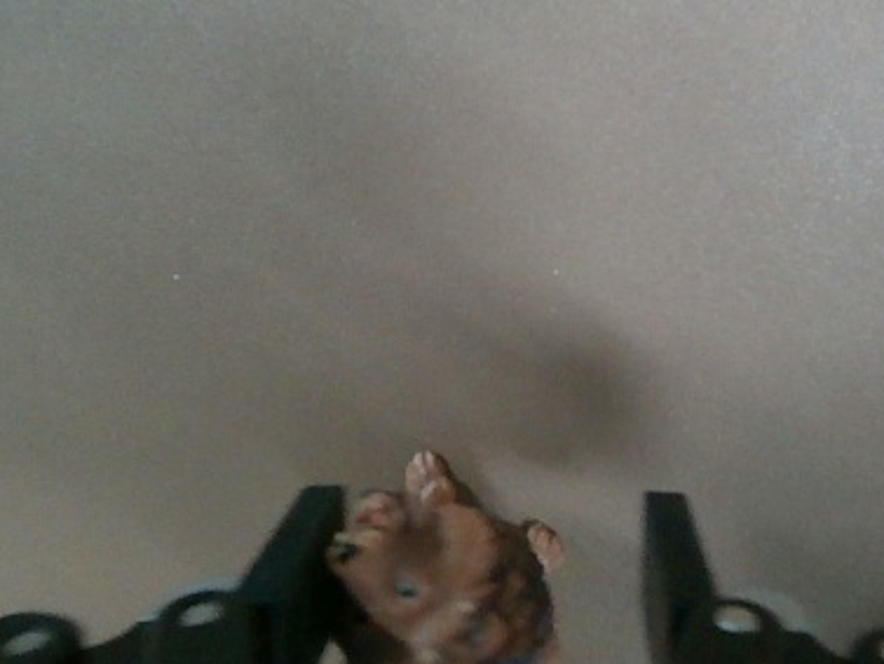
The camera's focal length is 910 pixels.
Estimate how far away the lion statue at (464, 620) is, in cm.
15.0
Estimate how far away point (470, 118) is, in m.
0.185
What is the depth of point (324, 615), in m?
0.147
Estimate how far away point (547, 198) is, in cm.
18.6
